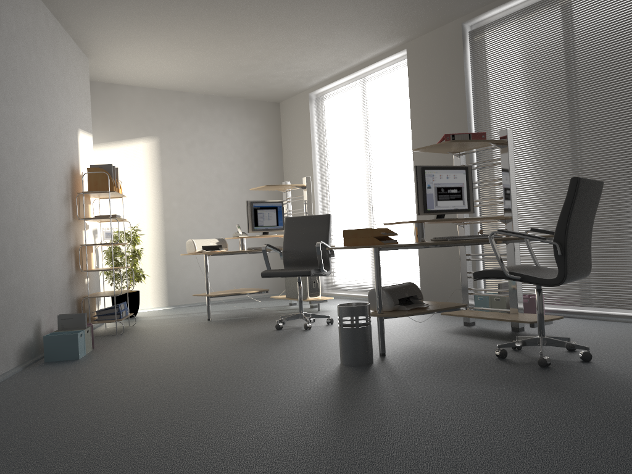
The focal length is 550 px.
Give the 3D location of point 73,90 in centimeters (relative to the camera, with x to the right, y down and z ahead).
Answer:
(-245, -148, 552)

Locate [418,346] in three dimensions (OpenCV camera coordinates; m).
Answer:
(0.72, 0.77, 3.85)

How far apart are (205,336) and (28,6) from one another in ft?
10.1

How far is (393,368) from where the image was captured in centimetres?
325

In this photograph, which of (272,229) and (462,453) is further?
(272,229)

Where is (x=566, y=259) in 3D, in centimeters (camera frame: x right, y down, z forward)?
(138, 12, 300)

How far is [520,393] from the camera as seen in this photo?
2598 mm

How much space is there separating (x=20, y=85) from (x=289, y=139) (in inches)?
182

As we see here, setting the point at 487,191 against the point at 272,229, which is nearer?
the point at 487,191

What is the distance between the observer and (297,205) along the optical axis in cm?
825

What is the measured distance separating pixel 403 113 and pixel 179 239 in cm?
343

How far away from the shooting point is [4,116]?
383cm

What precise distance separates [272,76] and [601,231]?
4.46 metres

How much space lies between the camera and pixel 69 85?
5.40 meters

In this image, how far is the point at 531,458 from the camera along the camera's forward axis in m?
1.85

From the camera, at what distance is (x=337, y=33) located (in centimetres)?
583

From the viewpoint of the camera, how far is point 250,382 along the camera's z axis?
3.09 metres

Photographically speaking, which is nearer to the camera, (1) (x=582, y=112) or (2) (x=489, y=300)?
(1) (x=582, y=112)

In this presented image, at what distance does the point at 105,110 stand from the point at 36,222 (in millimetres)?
3161

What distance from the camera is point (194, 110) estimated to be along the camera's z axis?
774 cm

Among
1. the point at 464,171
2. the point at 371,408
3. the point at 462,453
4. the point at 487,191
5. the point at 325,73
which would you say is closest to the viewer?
the point at 462,453

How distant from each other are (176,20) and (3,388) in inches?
143

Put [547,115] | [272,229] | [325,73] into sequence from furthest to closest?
[325,73], [272,229], [547,115]
